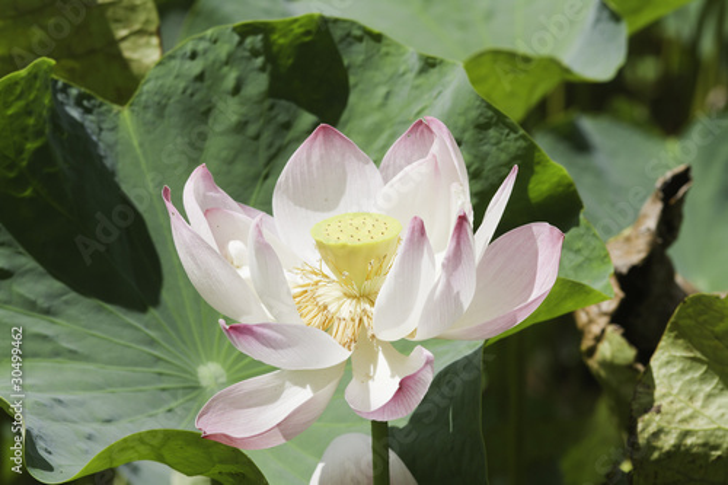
Operator: Determine the distance from the lotus flower at x=353, y=278 to the flower center at x=350, y=271. Tell me briefly.
Robot: It comes to 5 mm.
Operator: What depth would a depth sensor at the camera report for the flower center? Tell me briefly.
Robot: It's 591 mm away.
Operator: What distance separates the pink petal at x=268, y=407 from the camera? Tell me briefly.
Robot: 557 mm, roughly.
Operator: Distance of the lotus flower at x=353, y=278 from camera < 1300 mm?
Robot: Yes
Operator: Can you estimate how far the yellow seed pod at x=357, y=245 is from the flower stem at x=380, y=452? Tell me briefly.
Robot: approx 89 mm
Operator: depth from camera for the flower stem at x=380, y=452
Tell me briefly.
Robot: 574 mm.
